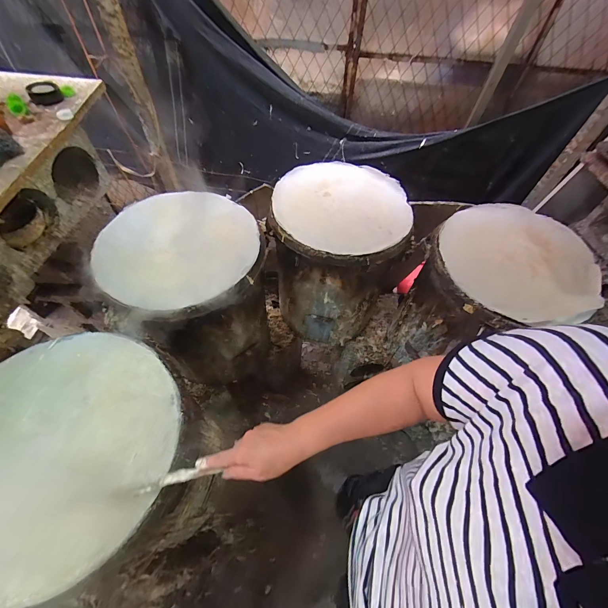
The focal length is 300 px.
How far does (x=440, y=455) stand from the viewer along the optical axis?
1.090 ft

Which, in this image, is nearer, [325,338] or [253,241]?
[253,241]

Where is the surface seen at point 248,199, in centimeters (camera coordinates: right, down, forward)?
(-21.4, -40.4, 116.6)

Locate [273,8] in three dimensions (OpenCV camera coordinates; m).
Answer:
(-0.116, -1.128, 1.149)

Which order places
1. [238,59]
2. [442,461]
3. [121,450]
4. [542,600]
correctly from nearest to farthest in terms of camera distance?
[542,600] → [442,461] → [121,450] → [238,59]

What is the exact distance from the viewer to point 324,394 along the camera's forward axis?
1.415m

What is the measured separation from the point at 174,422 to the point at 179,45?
1401 millimetres

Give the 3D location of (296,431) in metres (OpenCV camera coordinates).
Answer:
(-0.011, 0.181, 0.427)

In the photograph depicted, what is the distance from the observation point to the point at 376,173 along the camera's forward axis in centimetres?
87.7

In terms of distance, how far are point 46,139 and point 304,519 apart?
4.502 ft

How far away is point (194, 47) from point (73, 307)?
107.7cm

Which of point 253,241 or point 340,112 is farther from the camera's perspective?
point 340,112

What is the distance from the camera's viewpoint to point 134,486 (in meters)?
0.434

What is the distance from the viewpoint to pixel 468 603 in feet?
0.683

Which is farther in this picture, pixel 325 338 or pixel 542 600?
pixel 325 338

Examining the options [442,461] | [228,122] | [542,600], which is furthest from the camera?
[228,122]

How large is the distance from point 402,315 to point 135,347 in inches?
29.58

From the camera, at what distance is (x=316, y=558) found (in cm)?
107.7

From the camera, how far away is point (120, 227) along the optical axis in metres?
0.731

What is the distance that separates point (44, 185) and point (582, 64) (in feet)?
6.272

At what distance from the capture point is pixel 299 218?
762mm

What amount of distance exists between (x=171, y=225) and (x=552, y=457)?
78.8 centimetres

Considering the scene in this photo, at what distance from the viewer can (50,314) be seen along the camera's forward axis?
1.100m
